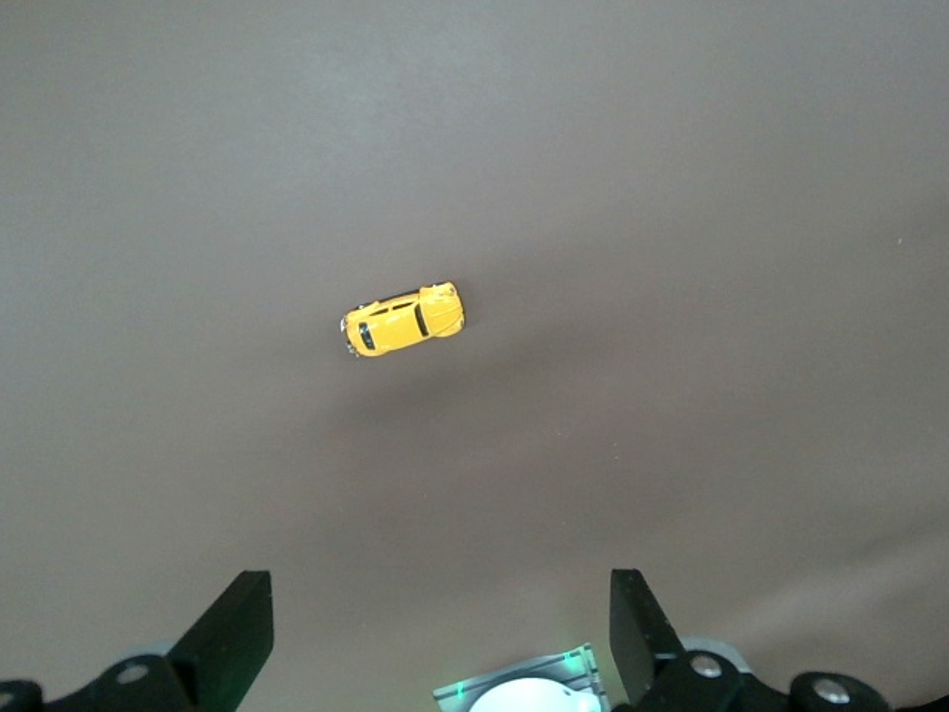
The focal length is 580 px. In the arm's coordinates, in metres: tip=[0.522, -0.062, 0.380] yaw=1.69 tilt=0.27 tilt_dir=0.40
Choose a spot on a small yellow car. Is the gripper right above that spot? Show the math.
Small yellow car: at (412, 318)
Spot straight below the gripper: (434, 294)
Gap right in the picture ≈ -0.019 m
Gap up in the picture ≈ -0.018 m
Picture right, in the arm's axes = (cos(yaw), sin(yaw)) = (cos(1.69), sin(1.69)) = (-0.119, 0.993)
Picture up, in the arm's axes = (-sin(yaw), cos(yaw)) = (-0.993, -0.119)
Move = gap right * picture right + gap up * picture up = -0.019 * (-0.119, 0.993) + (-0.018) * (-0.993, -0.119) = (0.020, -0.017) m
New position = tip + move = (0.522, -0.062) + (0.020, -0.017) = (0.542, -0.079) m
Distance to move = sqrt(0.020^2 + (-0.017)^2) = 0.026 m
Lined up (within 0.02 m)? 0.026 >= 0.02, so no
